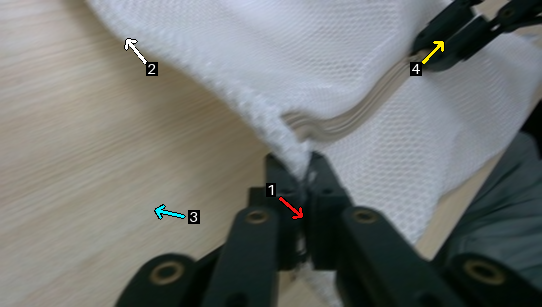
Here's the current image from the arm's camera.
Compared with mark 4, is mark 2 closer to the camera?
yes
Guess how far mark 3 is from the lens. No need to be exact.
approximately 5 inches
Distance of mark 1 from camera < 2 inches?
no
